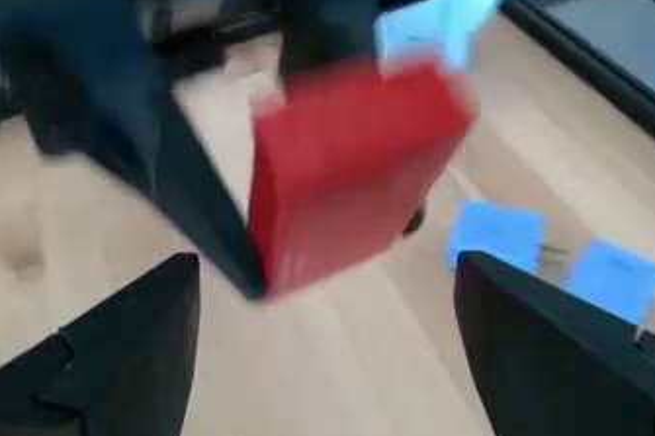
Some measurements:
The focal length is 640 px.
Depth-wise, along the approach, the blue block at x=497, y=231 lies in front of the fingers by 28.6 cm.
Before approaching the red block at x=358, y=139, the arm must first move 0.2 cm right and 2.6 cm up.
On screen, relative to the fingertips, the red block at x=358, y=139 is higher.
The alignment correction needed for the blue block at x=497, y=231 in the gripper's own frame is 13.6 cm right and 13.0 cm down.
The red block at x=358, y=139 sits 9.8 cm from the camera.
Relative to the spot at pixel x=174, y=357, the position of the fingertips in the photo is higher.
